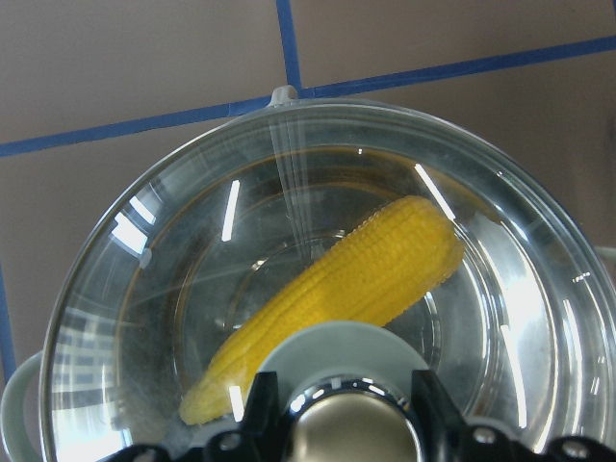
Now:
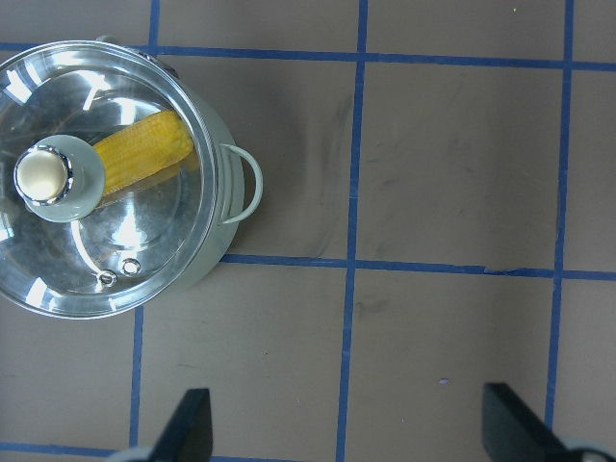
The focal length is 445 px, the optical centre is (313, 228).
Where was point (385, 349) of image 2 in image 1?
out of view
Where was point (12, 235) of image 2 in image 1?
out of view
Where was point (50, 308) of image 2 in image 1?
out of view
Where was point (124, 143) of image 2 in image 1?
[361, 276]
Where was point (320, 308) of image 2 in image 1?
out of view
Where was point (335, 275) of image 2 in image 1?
out of view
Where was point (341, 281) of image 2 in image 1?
out of view
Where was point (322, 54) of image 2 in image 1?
[572, 49]
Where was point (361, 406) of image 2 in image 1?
out of view
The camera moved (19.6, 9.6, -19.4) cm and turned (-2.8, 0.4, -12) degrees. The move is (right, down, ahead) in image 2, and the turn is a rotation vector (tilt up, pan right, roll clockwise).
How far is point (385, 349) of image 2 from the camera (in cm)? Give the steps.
In image 1: out of view, so can't triangulate
Estimated depth: about 50.9 cm
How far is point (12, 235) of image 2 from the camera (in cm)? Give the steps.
In image 1: out of view, so can't triangulate
Estimated depth: about 40.6 cm
